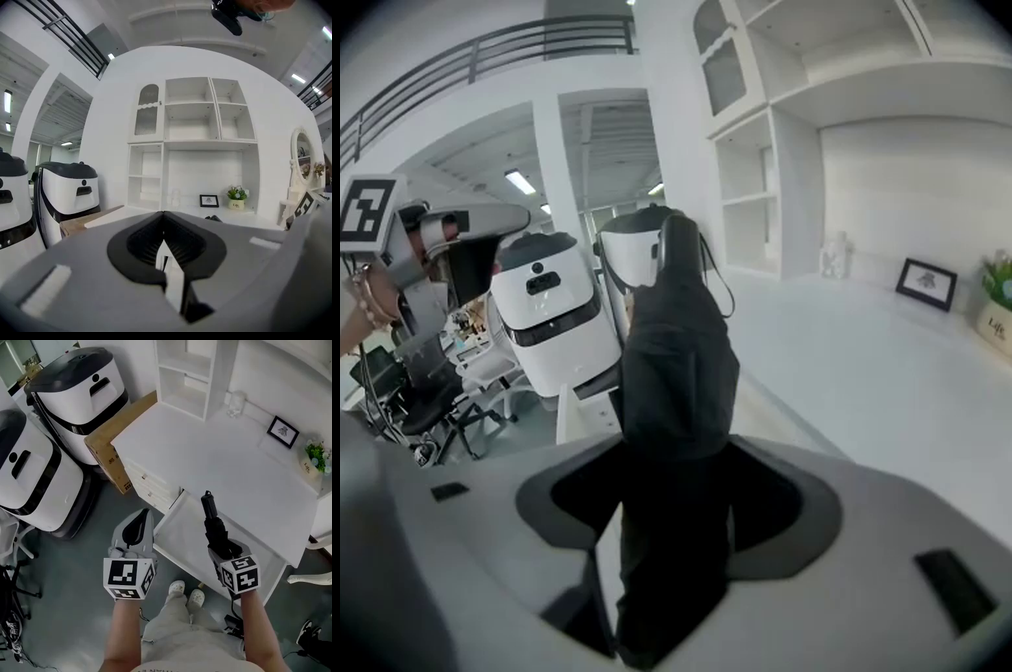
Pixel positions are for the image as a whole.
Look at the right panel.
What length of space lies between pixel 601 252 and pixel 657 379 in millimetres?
1301

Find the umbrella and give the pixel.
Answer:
[677,341]

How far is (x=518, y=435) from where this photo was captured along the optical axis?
1162mm

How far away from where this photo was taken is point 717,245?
1.183 m

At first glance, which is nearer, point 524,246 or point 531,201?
point 524,246

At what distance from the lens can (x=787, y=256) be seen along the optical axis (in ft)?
1.666

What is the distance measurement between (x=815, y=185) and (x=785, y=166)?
0.161 meters

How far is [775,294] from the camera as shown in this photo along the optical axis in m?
0.466

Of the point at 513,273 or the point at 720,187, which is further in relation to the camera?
the point at 513,273

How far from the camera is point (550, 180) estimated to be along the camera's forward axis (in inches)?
46.10

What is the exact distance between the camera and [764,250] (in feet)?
2.639

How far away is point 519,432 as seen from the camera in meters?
1.190

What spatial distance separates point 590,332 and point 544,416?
0.896 metres

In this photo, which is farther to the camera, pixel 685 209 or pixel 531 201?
pixel 531 201

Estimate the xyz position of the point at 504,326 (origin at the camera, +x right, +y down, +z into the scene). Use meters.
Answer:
(-0.913, -0.054, 0.865)

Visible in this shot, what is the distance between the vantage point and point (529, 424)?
1.256m

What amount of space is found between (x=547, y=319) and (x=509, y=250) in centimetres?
38.9

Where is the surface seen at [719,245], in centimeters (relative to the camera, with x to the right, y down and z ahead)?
(26.8, -57.6, 116.8)
